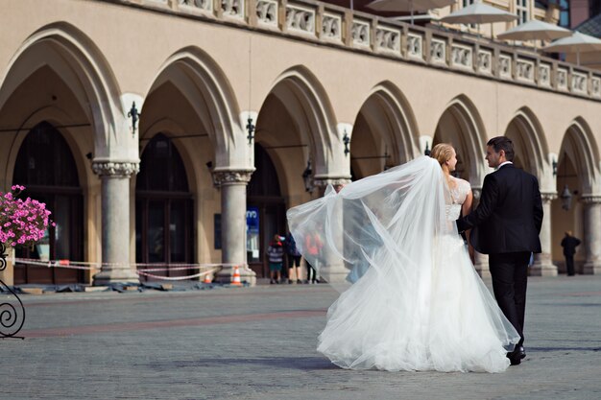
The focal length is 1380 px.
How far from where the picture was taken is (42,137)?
114 feet

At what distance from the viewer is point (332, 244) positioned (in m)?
12.3

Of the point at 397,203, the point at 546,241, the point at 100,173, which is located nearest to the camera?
the point at 397,203

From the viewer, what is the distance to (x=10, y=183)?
111 feet

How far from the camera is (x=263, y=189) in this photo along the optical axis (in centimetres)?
4191

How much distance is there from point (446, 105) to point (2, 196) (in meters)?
26.0

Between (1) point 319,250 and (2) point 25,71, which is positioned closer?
(1) point 319,250

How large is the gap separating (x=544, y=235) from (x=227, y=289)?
18.3 metres

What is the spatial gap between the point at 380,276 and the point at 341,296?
1.25 feet

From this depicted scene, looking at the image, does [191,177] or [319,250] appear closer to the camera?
[319,250]

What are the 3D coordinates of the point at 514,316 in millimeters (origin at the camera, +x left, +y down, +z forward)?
(-1830, 995, 11812)

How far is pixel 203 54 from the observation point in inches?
1252

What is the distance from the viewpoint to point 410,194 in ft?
39.5

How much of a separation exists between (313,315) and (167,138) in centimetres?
1860

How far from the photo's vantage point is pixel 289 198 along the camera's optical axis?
138 feet

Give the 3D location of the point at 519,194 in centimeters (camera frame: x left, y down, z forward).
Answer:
(-189, -5, 1191)

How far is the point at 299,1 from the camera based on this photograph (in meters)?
34.4

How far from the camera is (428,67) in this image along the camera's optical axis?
132 ft

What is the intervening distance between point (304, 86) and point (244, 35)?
3.09m

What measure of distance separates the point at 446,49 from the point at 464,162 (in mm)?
4130

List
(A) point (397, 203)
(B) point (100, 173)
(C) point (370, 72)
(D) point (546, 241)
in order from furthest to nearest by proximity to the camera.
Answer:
1. (D) point (546, 241)
2. (C) point (370, 72)
3. (B) point (100, 173)
4. (A) point (397, 203)

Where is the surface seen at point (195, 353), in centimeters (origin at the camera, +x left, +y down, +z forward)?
(101, 147, 1321)
